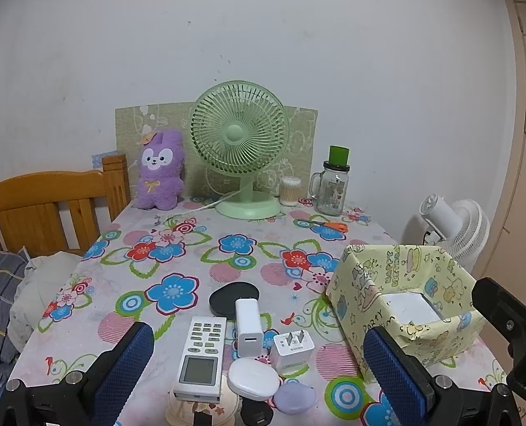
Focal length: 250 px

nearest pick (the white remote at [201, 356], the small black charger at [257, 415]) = The small black charger
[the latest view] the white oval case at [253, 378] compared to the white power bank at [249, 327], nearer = The white oval case
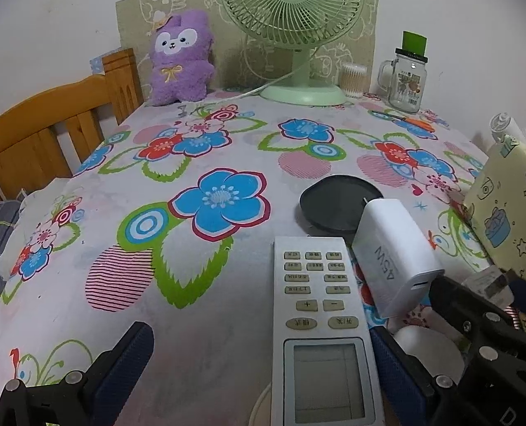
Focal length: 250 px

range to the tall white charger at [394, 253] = 120 millimetres
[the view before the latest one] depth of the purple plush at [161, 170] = 622 millimetres
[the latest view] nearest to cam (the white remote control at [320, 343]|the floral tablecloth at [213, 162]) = The white remote control
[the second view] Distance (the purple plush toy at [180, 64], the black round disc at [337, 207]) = 428 millimetres
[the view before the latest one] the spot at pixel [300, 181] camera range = 711 millimetres
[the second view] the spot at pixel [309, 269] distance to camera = 130 millimetres
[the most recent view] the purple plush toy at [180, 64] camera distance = 413 millimetres
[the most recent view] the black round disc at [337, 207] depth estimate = 179 millimetres
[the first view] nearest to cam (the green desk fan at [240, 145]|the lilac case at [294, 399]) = The lilac case
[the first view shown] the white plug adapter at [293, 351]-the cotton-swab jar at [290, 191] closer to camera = The white plug adapter
